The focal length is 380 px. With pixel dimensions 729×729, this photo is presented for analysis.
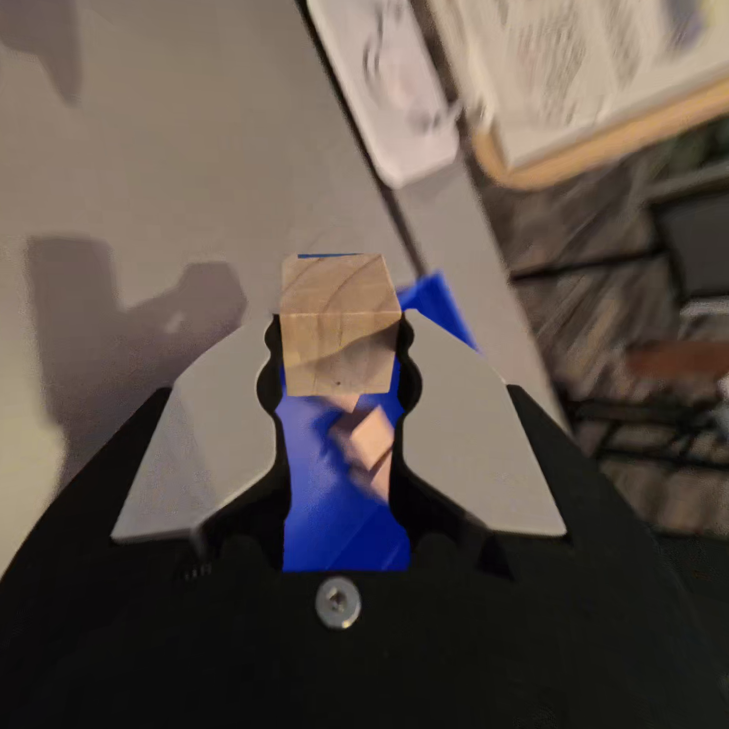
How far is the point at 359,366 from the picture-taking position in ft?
0.433

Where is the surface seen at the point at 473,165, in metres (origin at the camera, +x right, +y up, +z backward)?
(0.508, 0.940, -1.754)

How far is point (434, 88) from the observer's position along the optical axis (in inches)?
18.61

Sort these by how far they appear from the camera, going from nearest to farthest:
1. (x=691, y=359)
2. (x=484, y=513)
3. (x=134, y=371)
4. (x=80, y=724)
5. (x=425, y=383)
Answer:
(x=80, y=724), (x=484, y=513), (x=425, y=383), (x=134, y=371), (x=691, y=359)

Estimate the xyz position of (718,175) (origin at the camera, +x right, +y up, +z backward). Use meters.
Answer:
(2.817, 1.527, -3.110)

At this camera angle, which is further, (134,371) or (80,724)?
(134,371)

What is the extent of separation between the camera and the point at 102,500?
67 mm

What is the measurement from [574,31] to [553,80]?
0.101ft

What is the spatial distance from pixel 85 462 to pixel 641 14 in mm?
490

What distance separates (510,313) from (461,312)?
0.117m

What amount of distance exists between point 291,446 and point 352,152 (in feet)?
1.030

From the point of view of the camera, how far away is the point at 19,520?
0.235 m

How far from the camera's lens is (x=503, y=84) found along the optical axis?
0.989 ft

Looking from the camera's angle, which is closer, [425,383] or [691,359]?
[425,383]

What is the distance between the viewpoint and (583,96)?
0.290m

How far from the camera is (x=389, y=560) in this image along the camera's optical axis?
0.356 m

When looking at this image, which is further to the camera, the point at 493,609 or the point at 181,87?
the point at 181,87

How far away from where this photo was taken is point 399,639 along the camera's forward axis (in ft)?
0.164

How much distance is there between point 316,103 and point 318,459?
0.357 m

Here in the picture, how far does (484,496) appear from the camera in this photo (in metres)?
0.071

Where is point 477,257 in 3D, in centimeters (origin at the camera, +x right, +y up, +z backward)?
(15.7, 15.3, -53.7)

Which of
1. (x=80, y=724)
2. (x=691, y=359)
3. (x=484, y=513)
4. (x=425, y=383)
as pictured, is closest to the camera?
(x=80, y=724)

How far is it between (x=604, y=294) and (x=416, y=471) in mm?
3029
